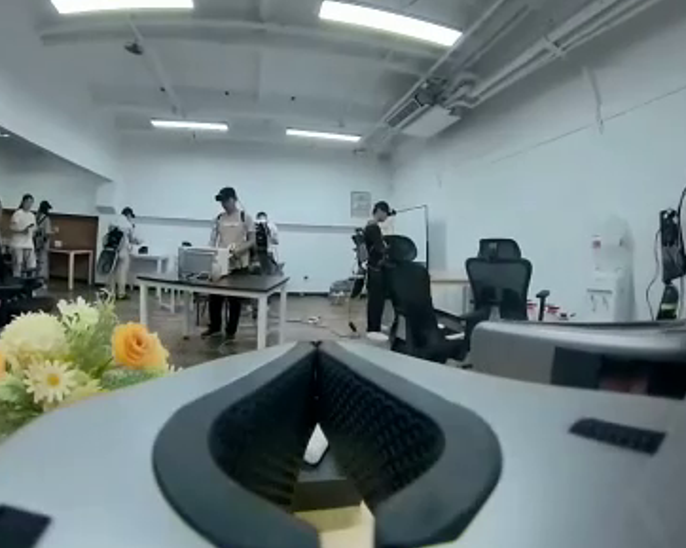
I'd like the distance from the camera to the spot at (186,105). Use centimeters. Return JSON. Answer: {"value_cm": 350.1}
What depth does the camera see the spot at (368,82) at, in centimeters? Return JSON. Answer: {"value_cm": 346.6}
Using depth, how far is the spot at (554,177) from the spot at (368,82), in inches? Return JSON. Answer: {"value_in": 106.5}
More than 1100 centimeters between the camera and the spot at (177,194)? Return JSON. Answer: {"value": false}
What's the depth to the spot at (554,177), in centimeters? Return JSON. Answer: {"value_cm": 245.0}
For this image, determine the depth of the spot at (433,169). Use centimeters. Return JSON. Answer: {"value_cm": 444.8}
